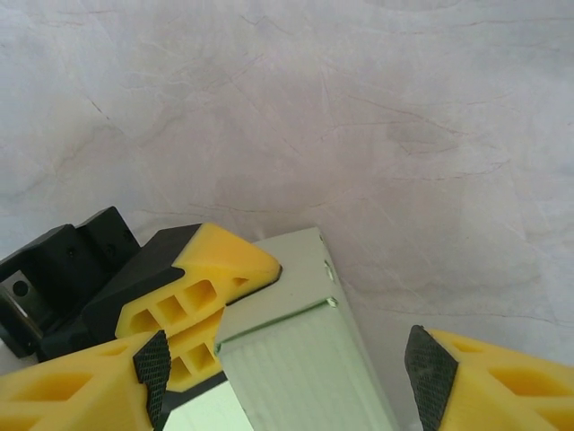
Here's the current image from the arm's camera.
Measured from the camera, point (98, 205) is 259 mm away.
Measured from the camera, point (213, 286) is 136 mm away.
Measured from the camera, point (297, 277) is 132 mm away.
Measured from the camera, point (447, 403) is 72 mm away.
Measured from the camera, point (184, 273) is 127 mm away.
Measured from the camera, point (395, 259) is 195 mm away.
